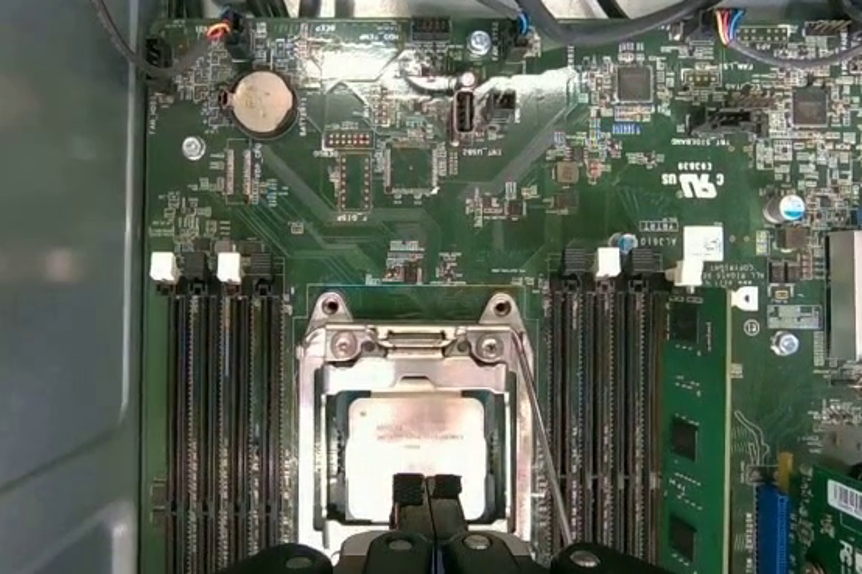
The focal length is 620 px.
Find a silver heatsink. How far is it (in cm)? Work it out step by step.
Position in the image: (859, 255)
Edge pixels: (860, 230), (860, 361)
Apparent size = 361 - 230 = 131 px
True size ≈ 4.1 cm
Depth = focal length × true size / apparent size = 620 × 4.1 / 131 = 19.4 cm
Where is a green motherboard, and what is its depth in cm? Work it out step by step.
Position in the image: (646, 195)
Edge pixels: (144, 313), (830, 326)
Apparent size = √((830 - 144)² + (326 - 313)²) = 686 px
True size ≈ 22.5 cm
Depth = focal length × true size / apparent size = 620 × 22.5 / 686 = 20.3 cm
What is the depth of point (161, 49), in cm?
19.6
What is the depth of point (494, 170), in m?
0.203
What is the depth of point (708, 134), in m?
0.202
